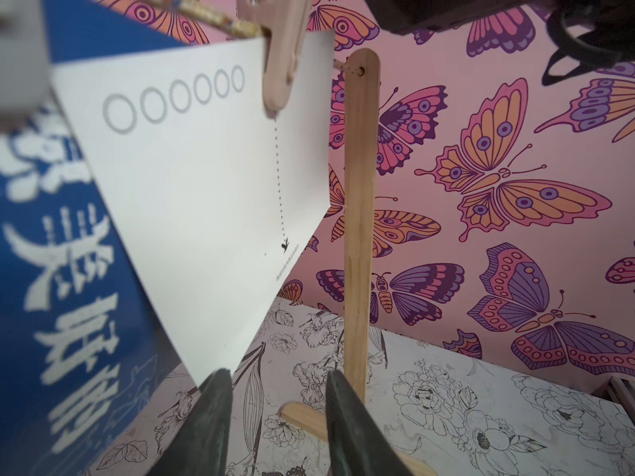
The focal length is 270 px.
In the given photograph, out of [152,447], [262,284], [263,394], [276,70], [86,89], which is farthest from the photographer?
[263,394]

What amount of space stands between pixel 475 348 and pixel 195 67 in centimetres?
72.0

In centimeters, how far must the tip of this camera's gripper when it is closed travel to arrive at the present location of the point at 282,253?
6.4

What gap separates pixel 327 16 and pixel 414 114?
24.3 cm

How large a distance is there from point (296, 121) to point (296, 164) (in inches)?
0.79

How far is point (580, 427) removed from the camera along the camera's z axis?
0.467 m

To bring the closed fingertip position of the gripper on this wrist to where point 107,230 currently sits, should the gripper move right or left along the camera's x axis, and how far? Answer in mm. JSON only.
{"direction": "left", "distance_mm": 32}

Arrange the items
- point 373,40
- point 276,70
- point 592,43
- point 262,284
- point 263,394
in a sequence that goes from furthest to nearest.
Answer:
point 373,40 → point 263,394 → point 592,43 → point 262,284 → point 276,70

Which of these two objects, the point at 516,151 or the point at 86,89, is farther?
the point at 516,151

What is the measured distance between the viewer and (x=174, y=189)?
0.222 ft

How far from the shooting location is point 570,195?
1.609ft

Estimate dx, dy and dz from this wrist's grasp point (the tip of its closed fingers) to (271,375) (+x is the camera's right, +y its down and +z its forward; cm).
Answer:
(-7.7, 19.5, 40.8)

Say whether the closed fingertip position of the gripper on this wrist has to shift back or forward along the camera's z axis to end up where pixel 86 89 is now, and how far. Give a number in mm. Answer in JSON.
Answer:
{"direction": "back", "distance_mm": 52}

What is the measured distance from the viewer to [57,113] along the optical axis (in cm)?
4.0

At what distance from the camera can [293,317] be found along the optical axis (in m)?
0.658

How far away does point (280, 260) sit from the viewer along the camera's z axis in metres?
0.145

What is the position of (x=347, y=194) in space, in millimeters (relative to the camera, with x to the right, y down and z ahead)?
(26, -38, 256)

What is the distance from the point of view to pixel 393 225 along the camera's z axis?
0.610 m

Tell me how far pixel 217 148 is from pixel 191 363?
0.066 metres

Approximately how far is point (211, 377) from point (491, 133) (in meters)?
0.563

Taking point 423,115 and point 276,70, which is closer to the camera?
point 276,70

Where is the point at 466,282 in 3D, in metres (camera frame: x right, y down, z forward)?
(0.295, 0.084, 0.592)

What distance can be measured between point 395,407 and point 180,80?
52.9 cm

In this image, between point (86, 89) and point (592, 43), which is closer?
point (86, 89)

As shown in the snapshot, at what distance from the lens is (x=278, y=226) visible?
136 mm

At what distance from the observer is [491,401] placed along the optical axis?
1.618 feet

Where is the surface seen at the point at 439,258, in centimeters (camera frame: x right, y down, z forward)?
(24.5, 3.9, 59.7)
